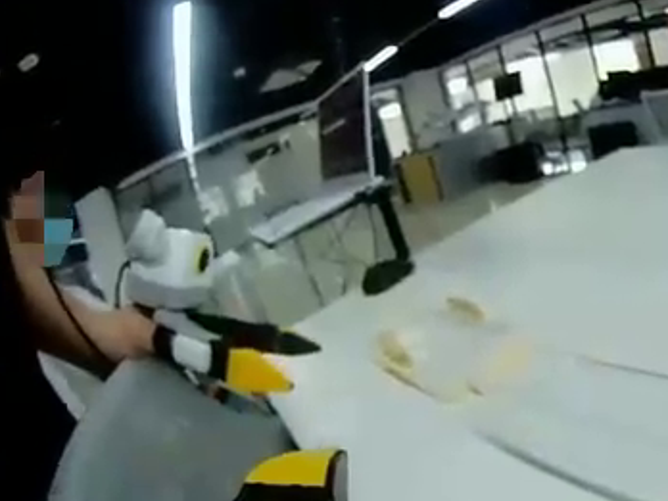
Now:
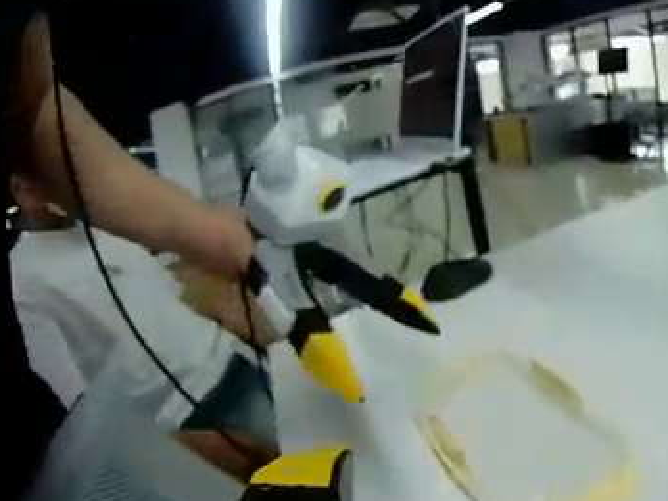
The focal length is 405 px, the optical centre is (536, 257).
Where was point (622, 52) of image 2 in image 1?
[516, 76]
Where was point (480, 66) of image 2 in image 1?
[383, 112]
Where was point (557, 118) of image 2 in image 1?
[463, 150]
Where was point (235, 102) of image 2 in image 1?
[154, 181]
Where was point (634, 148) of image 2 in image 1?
[541, 166]
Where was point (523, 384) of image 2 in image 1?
[443, 322]
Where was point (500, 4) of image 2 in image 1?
[395, 48]
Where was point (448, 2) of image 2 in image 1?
[351, 52]
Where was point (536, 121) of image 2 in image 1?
[443, 157]
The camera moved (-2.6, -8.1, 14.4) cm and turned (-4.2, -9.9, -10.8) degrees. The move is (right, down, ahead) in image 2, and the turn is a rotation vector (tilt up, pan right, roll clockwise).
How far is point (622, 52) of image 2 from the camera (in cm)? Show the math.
In image 1: (516, 76)
Lens distortion: too large to triangulate
Depth by eye ≈ 413.9 cm
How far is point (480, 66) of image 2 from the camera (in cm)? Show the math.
In image 1: (383, 112)
Lens distortion: too large to triangulate
Depth by eye ≈ 491.0 cm
